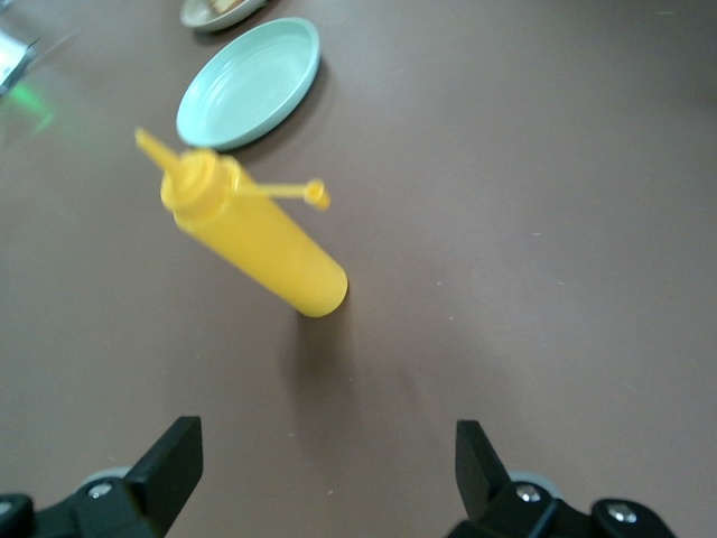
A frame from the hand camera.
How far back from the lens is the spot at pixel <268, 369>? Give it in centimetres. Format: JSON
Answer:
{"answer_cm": 33.4}
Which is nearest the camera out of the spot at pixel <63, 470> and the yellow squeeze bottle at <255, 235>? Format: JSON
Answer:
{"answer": "yellow squeeze bottle at <255, 235>"}
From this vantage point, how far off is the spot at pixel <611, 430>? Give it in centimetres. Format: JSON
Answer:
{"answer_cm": 22.4}
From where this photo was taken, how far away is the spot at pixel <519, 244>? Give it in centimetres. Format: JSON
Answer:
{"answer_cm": 29.2}
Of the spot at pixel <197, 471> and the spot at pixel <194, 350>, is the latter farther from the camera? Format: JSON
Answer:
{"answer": true}
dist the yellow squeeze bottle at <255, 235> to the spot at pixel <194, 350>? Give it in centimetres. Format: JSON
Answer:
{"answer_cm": 17.6}
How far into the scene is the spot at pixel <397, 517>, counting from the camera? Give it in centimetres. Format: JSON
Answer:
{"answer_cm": 24.7}
